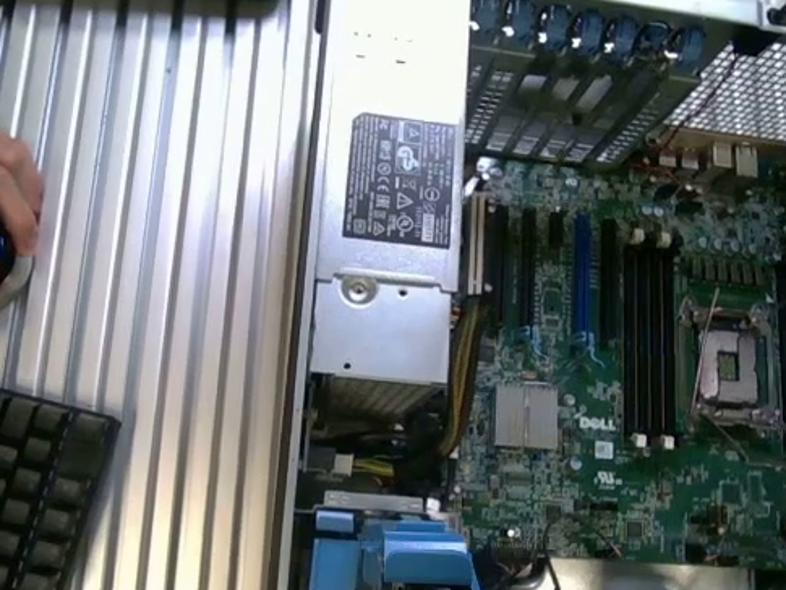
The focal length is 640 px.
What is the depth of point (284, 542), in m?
0.261
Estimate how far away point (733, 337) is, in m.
0.467
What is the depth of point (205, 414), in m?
0.439
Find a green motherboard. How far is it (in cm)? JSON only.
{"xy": [572, 470], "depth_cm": 43.4}
